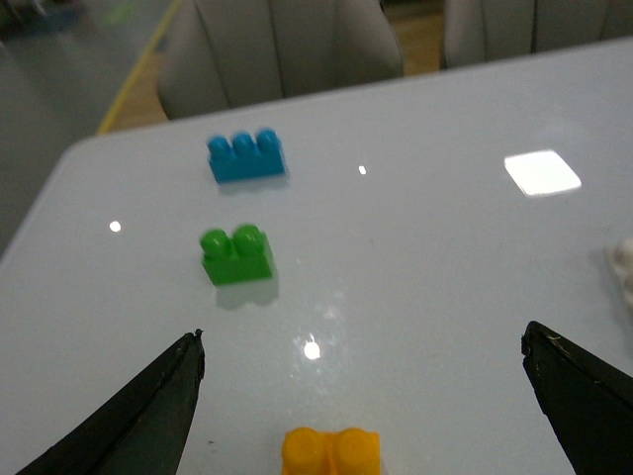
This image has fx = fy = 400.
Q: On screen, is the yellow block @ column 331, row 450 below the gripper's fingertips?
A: yes
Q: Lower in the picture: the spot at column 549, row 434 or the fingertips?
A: the spot at column 549, row 434
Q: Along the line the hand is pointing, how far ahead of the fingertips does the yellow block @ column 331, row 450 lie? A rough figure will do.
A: 7 centimeters
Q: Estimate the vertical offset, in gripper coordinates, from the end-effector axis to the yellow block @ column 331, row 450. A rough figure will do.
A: 17 centimeters down
